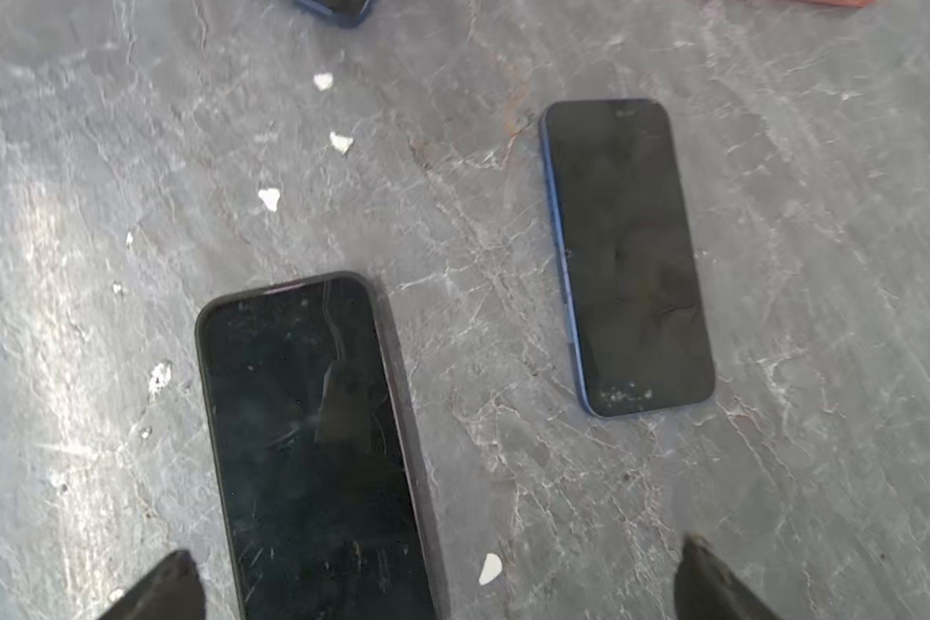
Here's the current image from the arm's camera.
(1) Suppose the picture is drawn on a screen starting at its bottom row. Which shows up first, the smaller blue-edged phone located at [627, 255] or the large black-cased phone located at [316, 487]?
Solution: the large black-cased phone
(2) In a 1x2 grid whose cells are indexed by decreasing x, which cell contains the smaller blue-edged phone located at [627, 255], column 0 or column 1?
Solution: column 0
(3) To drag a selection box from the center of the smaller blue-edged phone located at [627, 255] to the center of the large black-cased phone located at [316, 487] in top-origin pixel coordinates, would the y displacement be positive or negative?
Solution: positive
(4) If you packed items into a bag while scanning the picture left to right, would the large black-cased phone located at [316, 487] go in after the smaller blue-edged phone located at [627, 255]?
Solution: no
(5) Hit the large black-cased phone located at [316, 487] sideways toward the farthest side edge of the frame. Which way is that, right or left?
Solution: right
